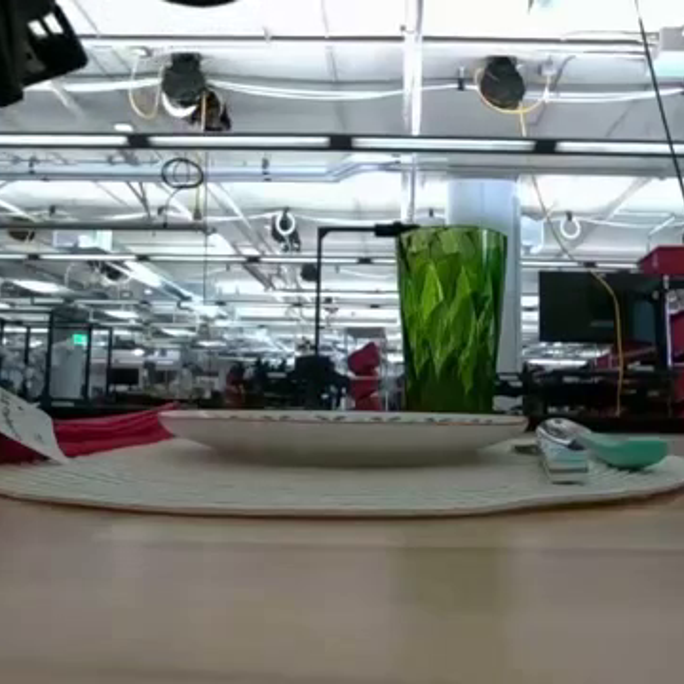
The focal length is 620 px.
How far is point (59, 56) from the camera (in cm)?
35.4
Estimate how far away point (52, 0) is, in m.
0.325
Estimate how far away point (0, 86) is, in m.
0.252
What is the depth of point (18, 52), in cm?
26.8
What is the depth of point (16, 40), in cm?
27.0
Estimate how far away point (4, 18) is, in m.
0.266
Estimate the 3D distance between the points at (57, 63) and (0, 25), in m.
0.106
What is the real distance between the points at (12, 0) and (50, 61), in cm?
8.0
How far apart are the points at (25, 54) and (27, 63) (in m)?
0.007
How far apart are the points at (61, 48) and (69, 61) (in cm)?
1.0
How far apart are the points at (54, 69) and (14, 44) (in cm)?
9.4
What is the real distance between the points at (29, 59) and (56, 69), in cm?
1.4
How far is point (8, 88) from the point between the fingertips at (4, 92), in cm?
0.5
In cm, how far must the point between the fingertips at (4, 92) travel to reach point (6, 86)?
0.5
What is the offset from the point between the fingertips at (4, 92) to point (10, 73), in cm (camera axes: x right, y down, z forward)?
0.4, -0.7, -0.3
